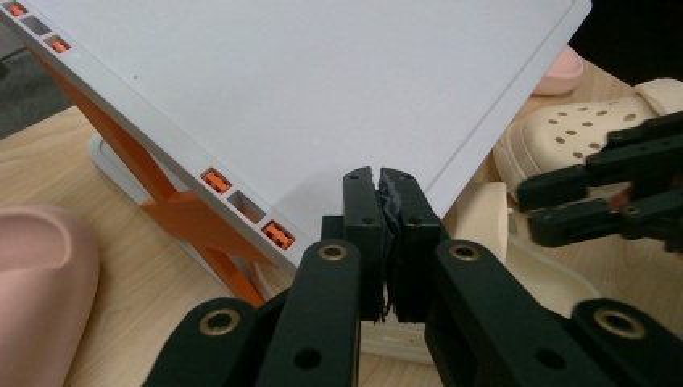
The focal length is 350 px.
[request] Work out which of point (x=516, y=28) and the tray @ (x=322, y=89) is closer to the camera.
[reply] The tray @ (x=322, y=89) is nearer.
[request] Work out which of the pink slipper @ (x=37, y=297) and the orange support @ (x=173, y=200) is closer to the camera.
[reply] The orange support is nearer.
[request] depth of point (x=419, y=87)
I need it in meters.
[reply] It's roughly 0.146 meters from the lens.
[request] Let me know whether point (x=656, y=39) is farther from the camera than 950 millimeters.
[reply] No.
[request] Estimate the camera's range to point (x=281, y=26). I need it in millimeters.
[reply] Estimated at 150 millimeters.
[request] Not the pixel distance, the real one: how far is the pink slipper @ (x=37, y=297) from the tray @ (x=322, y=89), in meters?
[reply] My estimate is 0.201 meters.
